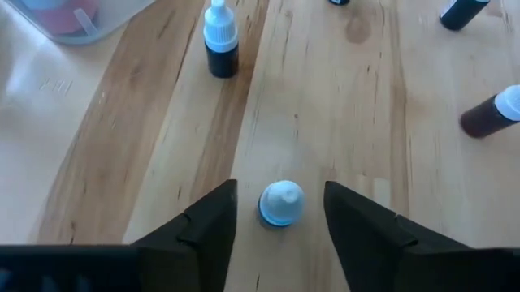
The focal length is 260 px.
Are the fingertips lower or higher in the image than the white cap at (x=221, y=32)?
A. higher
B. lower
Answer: B
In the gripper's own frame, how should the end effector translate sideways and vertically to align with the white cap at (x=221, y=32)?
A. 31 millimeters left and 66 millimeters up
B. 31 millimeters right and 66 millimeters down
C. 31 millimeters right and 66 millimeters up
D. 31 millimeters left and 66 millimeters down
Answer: A
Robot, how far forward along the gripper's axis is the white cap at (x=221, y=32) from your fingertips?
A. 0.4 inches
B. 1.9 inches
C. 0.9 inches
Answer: B
